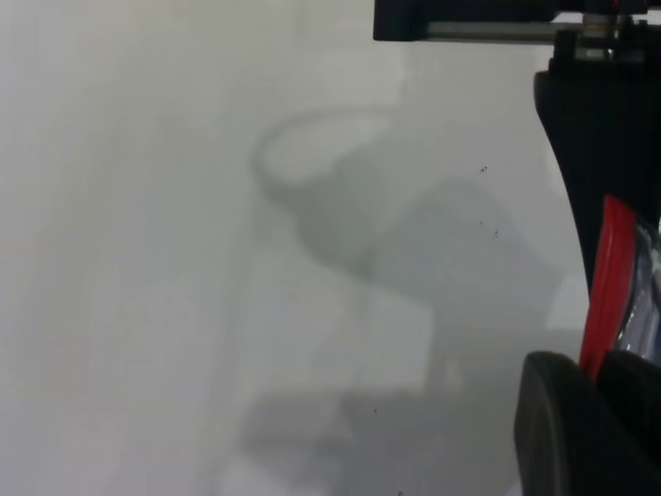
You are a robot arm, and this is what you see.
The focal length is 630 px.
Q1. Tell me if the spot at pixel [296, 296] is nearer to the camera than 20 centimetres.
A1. no

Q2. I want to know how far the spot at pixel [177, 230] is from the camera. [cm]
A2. 29.2 centimetres

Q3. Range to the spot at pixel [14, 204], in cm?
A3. 29.6 centimetres

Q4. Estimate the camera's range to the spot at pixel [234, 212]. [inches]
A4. 11.6 inches

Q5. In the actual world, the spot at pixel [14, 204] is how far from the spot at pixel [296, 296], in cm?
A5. 13.8 centimetres

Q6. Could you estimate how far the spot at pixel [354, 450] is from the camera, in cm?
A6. 26.1 centimetres

